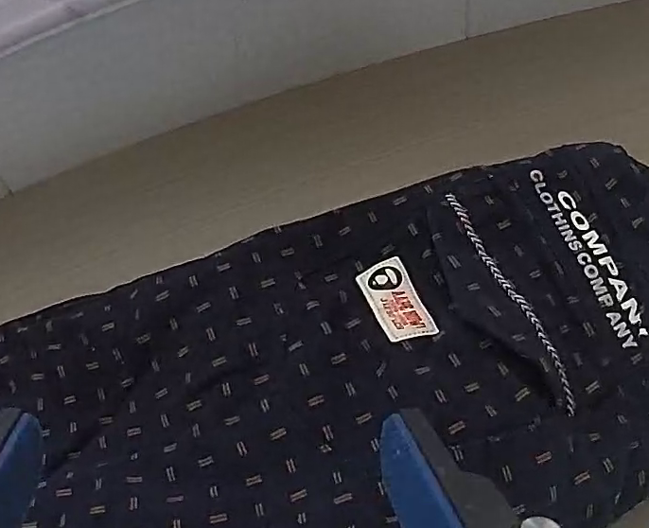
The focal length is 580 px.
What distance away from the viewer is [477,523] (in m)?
0.084

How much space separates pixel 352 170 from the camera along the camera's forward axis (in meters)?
0.370

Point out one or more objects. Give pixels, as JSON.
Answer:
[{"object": "pants", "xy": [209, 459]}]

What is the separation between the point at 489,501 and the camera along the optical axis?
8.9 cm

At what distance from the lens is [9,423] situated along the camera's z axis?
0.313ft
